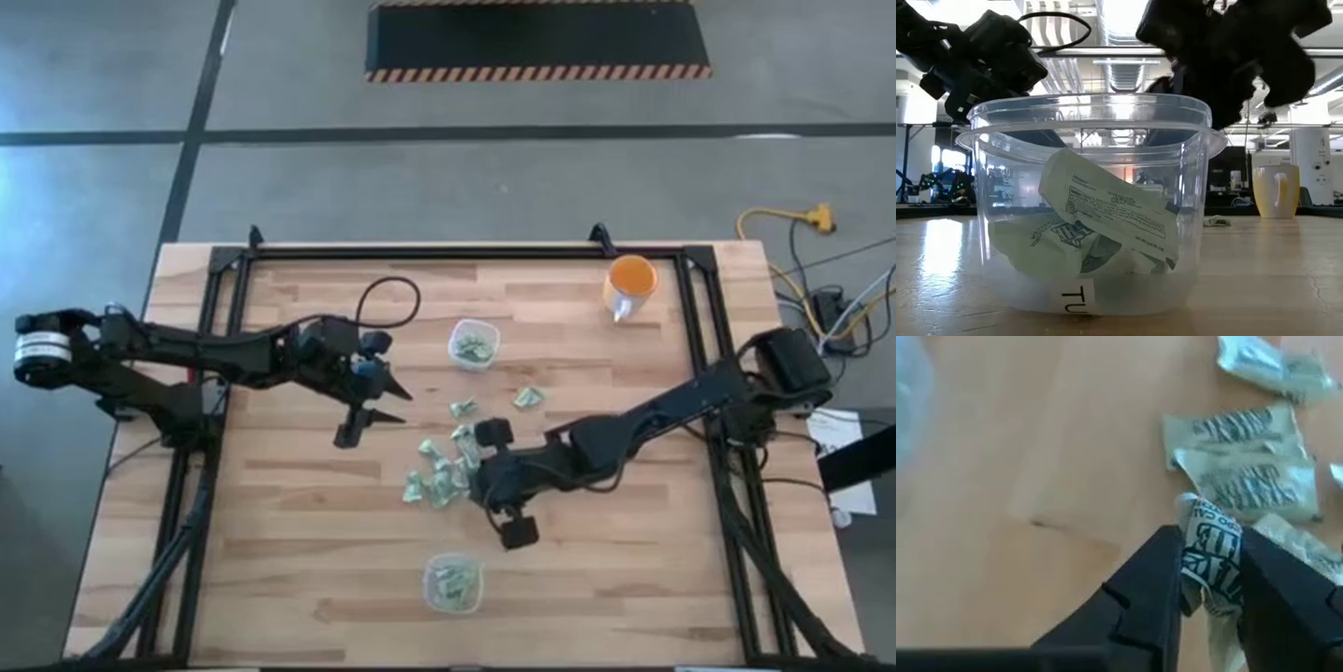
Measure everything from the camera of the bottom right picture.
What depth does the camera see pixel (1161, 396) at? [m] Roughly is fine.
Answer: Approximately 0.19 m.
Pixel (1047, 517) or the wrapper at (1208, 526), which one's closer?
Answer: The wrapper at (1208, 526).
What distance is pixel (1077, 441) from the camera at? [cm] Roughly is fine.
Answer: Looks like 18 cm.
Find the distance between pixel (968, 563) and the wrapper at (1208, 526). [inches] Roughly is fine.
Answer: Somewhere around 4 in.
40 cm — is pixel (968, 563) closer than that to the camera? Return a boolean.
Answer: true
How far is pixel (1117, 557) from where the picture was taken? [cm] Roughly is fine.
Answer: 17 cm.
